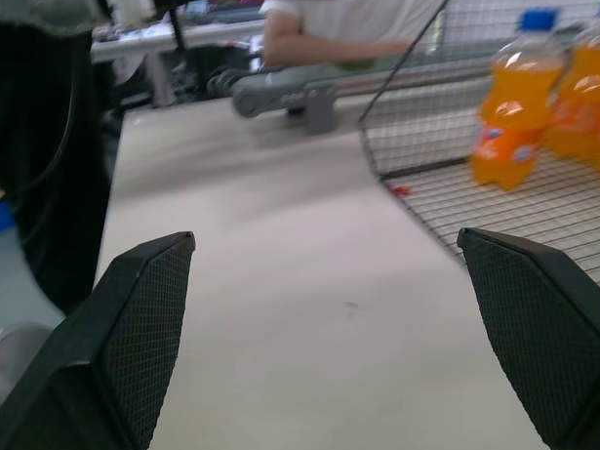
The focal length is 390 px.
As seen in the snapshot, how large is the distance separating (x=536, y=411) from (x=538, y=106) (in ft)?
1.127

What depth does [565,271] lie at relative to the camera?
70mm

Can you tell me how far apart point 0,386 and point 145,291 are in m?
0.331

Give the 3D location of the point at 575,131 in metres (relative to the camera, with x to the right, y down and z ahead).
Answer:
(0.294, -0.100, 0.413)

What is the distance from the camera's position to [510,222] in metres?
0.343

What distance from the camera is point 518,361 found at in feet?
0.253

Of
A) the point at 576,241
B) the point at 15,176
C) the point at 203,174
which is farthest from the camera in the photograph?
the point at 15,176

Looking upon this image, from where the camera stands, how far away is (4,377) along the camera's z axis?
30.5cm

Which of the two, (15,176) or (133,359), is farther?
(15,176)

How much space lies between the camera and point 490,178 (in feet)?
1.262

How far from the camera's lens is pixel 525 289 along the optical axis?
7.5 cm

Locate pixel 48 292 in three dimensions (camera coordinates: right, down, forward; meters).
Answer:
(-0.571, 0.153, 0.853)

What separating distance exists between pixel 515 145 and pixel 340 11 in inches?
26.30

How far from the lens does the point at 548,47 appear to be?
12.85 inches

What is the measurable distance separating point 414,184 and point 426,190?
16mm

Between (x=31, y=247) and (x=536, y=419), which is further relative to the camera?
(x=31, y=247)

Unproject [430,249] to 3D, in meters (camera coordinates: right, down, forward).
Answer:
(0.107, 0.020, 0.317)

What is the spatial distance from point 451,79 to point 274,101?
10.92 inches

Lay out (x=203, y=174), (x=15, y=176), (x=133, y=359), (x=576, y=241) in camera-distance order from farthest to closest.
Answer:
1. (x=15, y=176)
2. (x=203, y=174)
3. (x=576, y=241)
4. (x=133, y=359)

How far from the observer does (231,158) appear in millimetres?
488

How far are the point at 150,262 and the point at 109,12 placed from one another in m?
0.348

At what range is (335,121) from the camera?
52.9 cm

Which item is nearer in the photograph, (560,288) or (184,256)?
(560,288)
